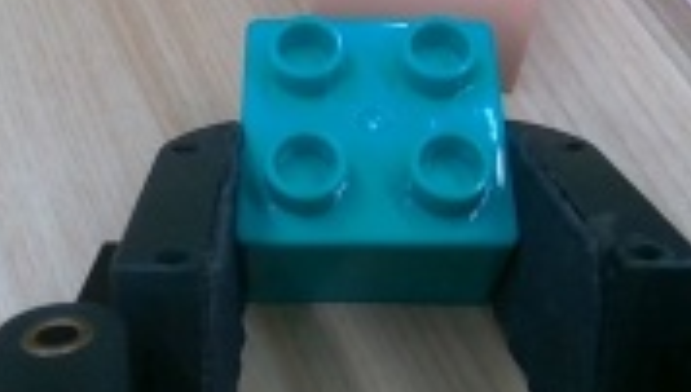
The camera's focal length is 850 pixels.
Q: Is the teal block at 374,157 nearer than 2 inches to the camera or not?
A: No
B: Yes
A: A
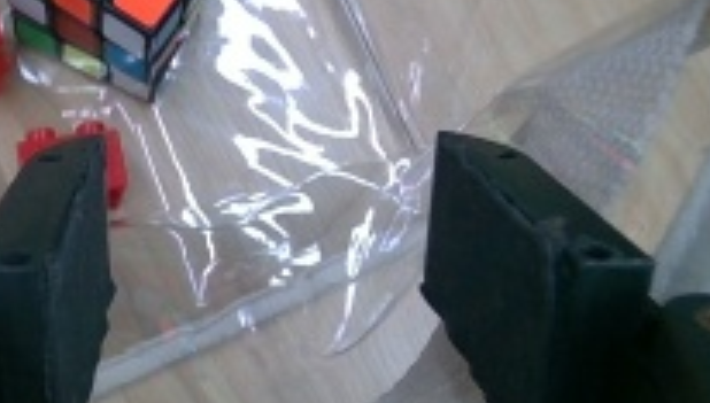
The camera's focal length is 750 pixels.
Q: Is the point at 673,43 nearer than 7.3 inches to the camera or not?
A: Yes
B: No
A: A
